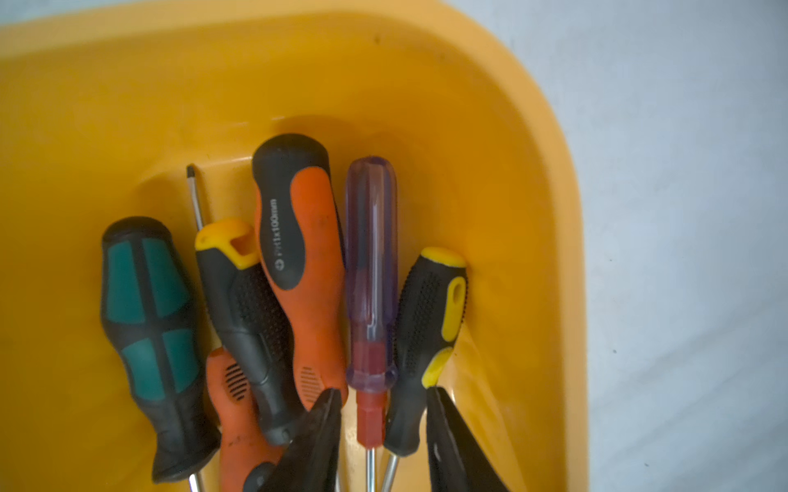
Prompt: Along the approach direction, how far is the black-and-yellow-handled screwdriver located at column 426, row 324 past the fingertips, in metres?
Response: About 0.015 metres

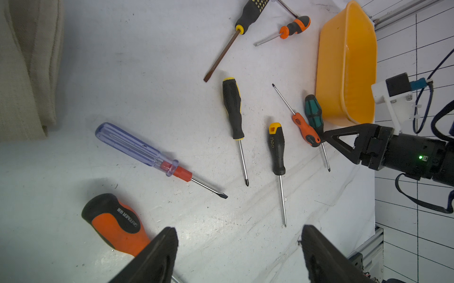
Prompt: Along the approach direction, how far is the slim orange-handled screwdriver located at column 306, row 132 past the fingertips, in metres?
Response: About 0.233 metres

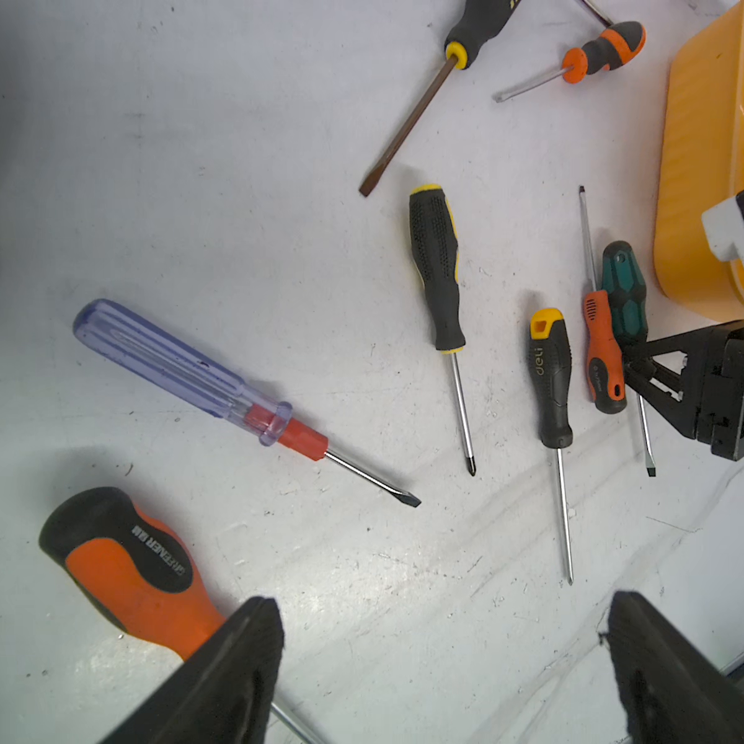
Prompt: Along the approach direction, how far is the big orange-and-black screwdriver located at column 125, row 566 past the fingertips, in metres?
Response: About 0.038 metres

